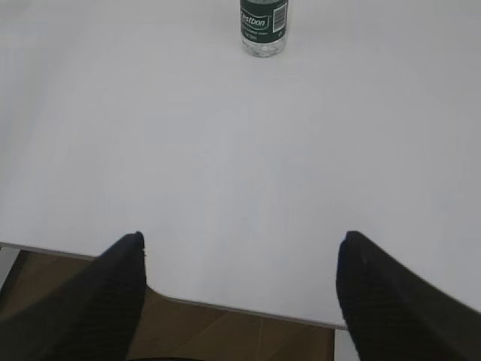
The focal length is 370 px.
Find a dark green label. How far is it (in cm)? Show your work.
Location: (263, 22)
Edge pixels: (241, 21), (286, 21)
Apparent size = 286 - 241 = 45 px
True size ≈ 5.4 cm
Distance = focal length × true size / apparent size = 370 × 5.4 / 45 = 44.4 cm
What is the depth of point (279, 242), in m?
0.35
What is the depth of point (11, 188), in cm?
39.2
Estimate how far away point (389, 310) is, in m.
0.09
